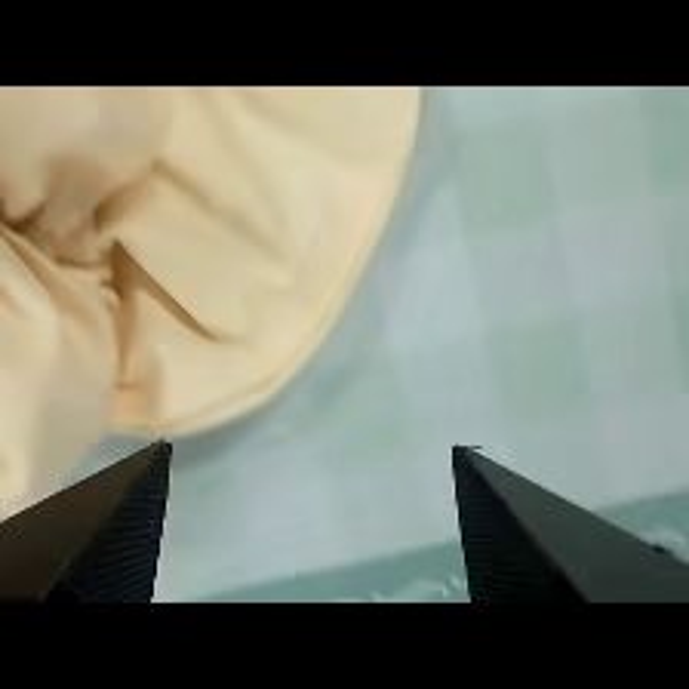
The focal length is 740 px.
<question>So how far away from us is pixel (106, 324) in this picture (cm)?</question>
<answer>~31.2 cm</answer>
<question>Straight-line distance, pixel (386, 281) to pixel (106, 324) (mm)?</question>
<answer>~119 mm</answer>
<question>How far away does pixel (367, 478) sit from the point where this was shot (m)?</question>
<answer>~0.316 m</answer>
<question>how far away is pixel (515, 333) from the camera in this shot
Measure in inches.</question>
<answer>~12.2 in</answer>
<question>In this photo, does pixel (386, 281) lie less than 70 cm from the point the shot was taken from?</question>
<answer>yes</answer>
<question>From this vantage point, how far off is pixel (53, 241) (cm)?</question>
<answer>~30.5 cm</answer>
